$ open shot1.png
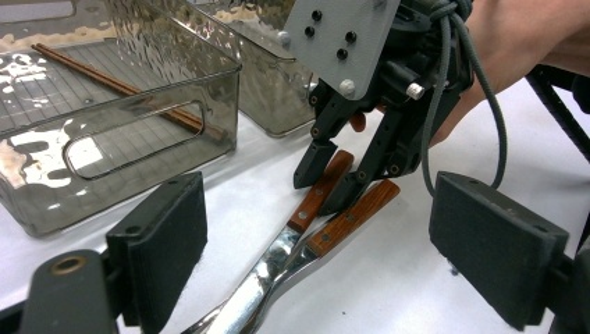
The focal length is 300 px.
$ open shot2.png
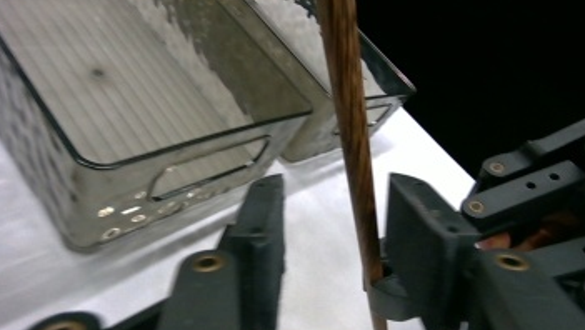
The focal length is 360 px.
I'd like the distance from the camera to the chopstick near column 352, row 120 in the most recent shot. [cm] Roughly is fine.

It's roughly 7 cm from the lens.

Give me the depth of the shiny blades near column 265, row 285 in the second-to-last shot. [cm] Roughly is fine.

I'd say 17 cm.

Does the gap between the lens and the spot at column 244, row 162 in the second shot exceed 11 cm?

yes

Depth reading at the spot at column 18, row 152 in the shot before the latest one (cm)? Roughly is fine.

The spot at column 18, row 152 in the shot before the latest one sits about 14 cm away.

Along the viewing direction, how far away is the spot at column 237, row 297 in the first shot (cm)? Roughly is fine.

It's 17 cm away.

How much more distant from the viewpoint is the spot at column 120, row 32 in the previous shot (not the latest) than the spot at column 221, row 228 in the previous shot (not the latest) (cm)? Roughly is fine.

By about 15 cm.

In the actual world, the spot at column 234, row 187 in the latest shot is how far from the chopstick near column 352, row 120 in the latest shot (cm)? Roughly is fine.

It's about 21 cm.

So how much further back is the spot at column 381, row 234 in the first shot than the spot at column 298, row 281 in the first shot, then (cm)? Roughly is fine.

Just about 4 cm.

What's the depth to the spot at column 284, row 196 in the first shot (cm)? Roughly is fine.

Looks like 23 cm.

